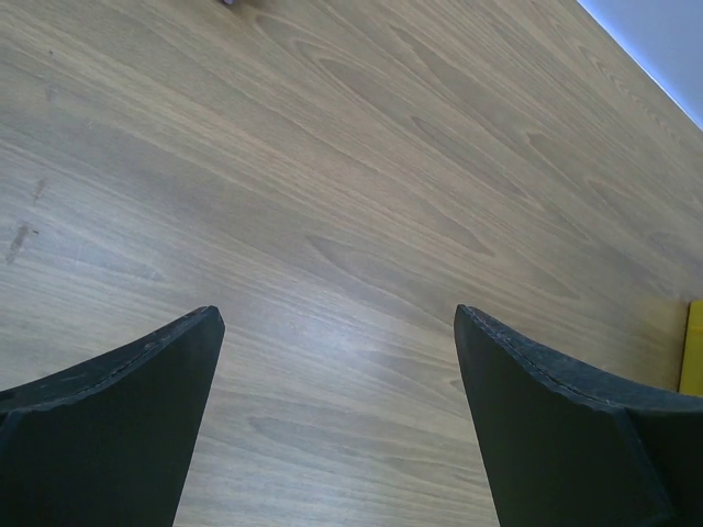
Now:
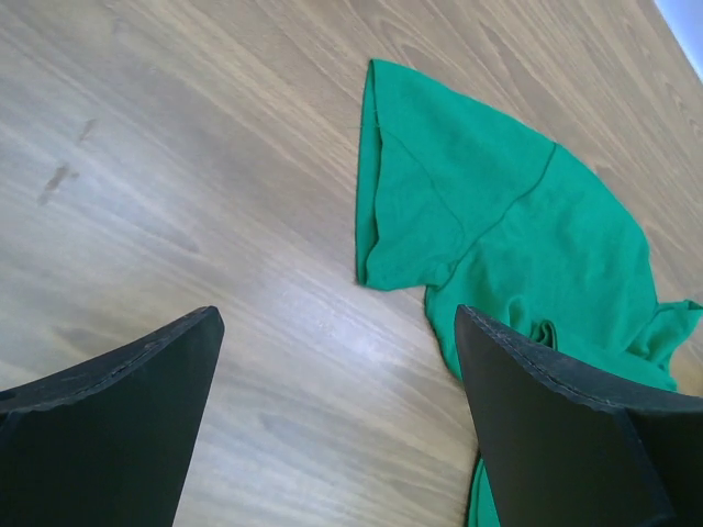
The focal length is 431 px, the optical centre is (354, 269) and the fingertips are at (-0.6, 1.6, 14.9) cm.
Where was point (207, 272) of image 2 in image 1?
[174, 297]
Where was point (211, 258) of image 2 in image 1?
[176, 283]
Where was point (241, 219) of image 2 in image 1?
[197, 243]
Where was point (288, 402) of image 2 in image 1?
[274, 403]
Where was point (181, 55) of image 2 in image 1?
[115, 107]
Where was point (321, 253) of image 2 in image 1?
[279, 261]
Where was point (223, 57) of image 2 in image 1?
[154, 102]
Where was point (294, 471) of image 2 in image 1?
[293, 466]
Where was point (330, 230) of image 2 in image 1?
[283, 238]
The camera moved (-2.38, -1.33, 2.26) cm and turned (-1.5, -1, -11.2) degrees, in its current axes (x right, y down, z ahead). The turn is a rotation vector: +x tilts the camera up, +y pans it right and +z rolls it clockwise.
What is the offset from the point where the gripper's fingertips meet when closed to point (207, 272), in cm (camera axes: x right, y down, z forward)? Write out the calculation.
In image 1: (174, 297)
Lens distortion: small
Without the rotation = (174, 297) rotated by (1.5, 1, 11.2) degrees = (182, 251)
Shift in x = 182 - 207 = -25 px
Pixels from centre = 182 - 354 = -172 px
Depth = (focal length × move right - pixels from centre × move ahead) / shift = (431 × (-2.38) - (-172) × 2.26) / (-25) = (-1025.78 - (-388.72)) / (-25) = -637.06 / (-25) = 25.5 cm
Right of the camera = (x - centre x) × depth / focal length = (207 - 354) × 25.5 / 431 = -8.7 cm
Down from the camera = (y - centre y) × depth / focal length = (272 - 269) × 25.5 / 431 = 0.2 cm
Offset = (right, down, depth) - fingertips = (-8.7, 0.2, 25.5) - (-0.6, 1.6, 14.9) = (-8.1, -1.4, 10.6) cm
Between the fingers? no
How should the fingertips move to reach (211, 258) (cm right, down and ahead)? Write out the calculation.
In image 1: (176, 283)
Lens distortion: small
Without the rotation = (176, 283) rotated by (1.5, 1, 11.2) degrees = (186, 238)
Shift in x = 186 - 211 = -25 px
Pixels from centre = 186 - 354 = -168 px
Depth = (focal length × move right - pixels from centre × move ahead) / shift = (431 × (-2.38) - (-168) × 2.26) / (-25) = (-1025.78 - (-379.68)) / (-25) = -646.1 / (-25) = 25.8 cm
Right of the camera = (x - centre x) × depth / focal length = (211 - 354) × 25.8 / 431 = -8.6 cm
Down from the camera = (y - centre y) × depth / focal length = (258 - 269) × 25.8 / 431 = -0.7 cm
Offset = (right, down, depth) - fingertips = (-8.6, -0.7, 25.8) - (-0.6, 1.6, 14.9) = (-8.0, -2.3, 10.9) cm
Between the fingers? no
